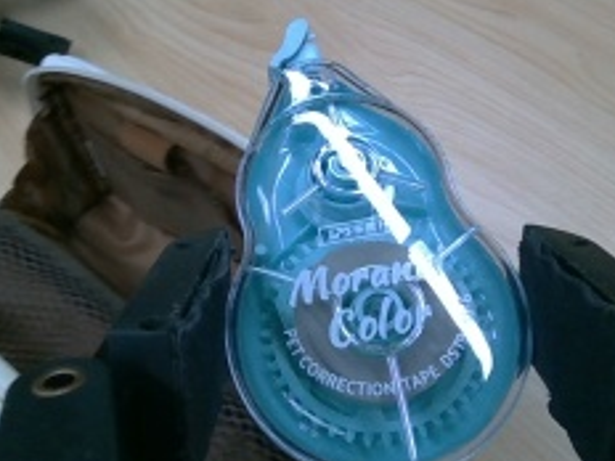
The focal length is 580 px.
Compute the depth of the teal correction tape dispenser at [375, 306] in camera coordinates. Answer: 0.078m
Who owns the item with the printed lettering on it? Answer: Can't tell from the photo
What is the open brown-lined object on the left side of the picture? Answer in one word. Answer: Pouch
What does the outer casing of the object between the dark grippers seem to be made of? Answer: Clear plastic
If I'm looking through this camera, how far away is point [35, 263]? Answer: 0.229m
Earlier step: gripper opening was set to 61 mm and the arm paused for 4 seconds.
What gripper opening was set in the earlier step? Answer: The gripper opening was set to 61 mm.
